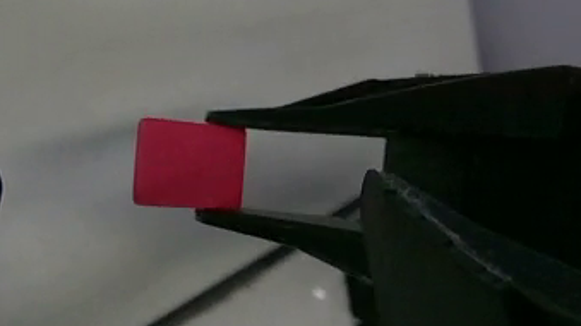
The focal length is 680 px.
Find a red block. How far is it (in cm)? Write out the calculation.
Location: (189, 165)
Edges: (136, 161), (244, 168)
Size in pixels = √((244 - 136)² + (168 - 161)²) = 108 px
Real size ≈ 4.0 cm
Distance from the camera = focal length · real size / size in pixels = 680 · 4.0 / 108 = 25.2 cm
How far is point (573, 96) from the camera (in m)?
0.179
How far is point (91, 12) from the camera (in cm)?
39.8
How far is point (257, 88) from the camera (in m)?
0.502
